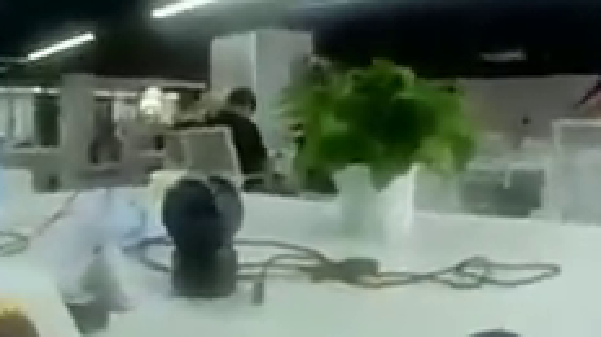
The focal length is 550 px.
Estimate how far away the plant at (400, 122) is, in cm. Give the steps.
Real span ≈ 30.0 cm
Edge pixels: (297, 127), (470, 120)
Span in pixels = √((470 - 297)² + (127 - 120)²) = 173 px
Depth = focal length × real span / span in pixels = 550 × 30.0 / 173 = 95.4 cm
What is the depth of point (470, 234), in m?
1.021
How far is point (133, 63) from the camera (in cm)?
495.2
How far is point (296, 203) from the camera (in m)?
1.435
